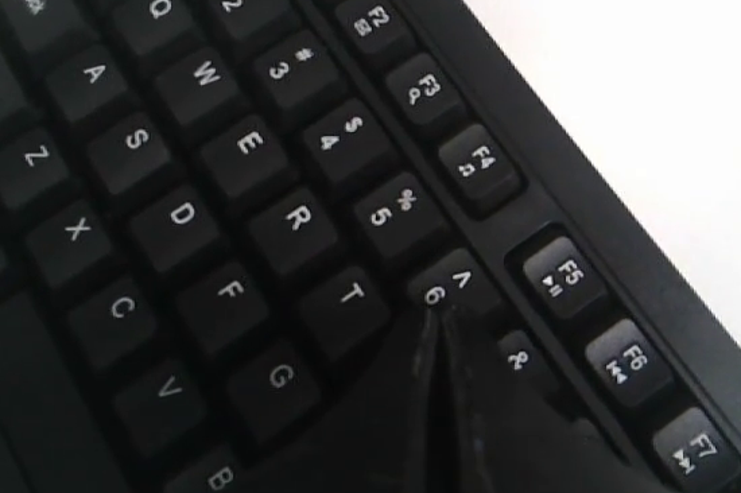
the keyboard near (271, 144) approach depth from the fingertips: 3.2 centimeters.
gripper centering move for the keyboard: 3.4 centimeters to the left; 3.8 centimeters up.
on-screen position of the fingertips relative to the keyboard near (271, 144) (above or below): Below.
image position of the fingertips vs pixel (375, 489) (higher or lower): Higher.
